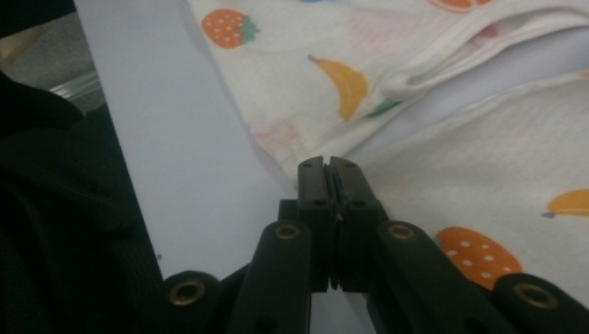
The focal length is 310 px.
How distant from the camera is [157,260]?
0.12 metres

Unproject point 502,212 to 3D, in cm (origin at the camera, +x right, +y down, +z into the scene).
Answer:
(7.7, 1.7, 11.3)

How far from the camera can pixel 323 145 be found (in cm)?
13.5

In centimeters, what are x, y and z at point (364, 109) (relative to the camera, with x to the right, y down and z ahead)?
(3.2, -2.6, 13.9)

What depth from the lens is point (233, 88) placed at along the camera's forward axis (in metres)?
0.16

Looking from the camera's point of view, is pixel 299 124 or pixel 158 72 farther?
pixel 158 72

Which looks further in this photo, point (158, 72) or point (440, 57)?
point (158, 72)

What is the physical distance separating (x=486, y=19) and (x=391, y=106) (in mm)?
64

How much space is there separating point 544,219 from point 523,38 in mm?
88

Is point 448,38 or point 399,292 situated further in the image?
point 448,38

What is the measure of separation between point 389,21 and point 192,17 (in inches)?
4.68

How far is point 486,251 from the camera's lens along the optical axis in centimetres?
10.3

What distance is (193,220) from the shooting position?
5.02 inches

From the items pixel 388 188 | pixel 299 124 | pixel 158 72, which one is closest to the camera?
pixel 388 188

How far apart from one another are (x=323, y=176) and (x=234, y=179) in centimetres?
5.3

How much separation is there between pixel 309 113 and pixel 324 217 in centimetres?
7.7

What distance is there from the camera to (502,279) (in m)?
0.06

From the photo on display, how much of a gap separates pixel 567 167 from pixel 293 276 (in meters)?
0.12

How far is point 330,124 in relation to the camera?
14.0 cm

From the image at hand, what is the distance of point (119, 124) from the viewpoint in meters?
0.16

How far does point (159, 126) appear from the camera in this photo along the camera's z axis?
0.15m

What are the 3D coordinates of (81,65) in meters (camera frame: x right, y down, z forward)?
(-0.773, -0.367, 1.103)

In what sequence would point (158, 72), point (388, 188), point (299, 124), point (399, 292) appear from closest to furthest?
point (399, 292) → point (388, 188) → point (299, 124) → point (158, 72)
